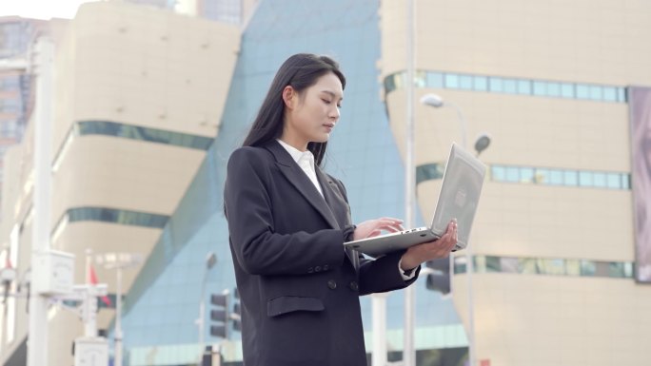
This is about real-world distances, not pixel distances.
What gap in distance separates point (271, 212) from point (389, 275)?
0.44 metres

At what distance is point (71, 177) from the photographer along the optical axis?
203 ft

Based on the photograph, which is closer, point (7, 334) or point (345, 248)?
point (345, 248)

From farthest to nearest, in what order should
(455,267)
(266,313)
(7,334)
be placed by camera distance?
(7,334) → (455,267) → (266,313)

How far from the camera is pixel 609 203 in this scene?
54.2 metres

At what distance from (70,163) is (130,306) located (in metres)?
7.14

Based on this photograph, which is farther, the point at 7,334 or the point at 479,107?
the point at 7,334

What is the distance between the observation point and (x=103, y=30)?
6194 centimetres

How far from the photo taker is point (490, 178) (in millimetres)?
53906

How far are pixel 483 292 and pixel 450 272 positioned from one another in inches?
1252

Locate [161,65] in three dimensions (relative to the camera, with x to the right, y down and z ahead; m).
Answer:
(-7.57, -5.44, 62.78)

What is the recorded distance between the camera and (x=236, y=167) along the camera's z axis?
4227mm

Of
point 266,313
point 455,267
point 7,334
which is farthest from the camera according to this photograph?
point 7,334

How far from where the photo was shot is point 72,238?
2391 inches

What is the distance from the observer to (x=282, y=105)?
4.42 metres

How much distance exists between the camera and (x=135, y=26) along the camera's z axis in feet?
204

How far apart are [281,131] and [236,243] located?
504mm

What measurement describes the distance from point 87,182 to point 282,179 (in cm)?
5794

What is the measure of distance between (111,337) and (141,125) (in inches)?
379

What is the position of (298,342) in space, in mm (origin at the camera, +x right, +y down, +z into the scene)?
(-79, 466, 3971)

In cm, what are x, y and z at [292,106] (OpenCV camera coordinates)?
(-11, -25, 439)

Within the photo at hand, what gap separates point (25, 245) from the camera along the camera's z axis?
250 feet

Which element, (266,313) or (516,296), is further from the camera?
(516,296)
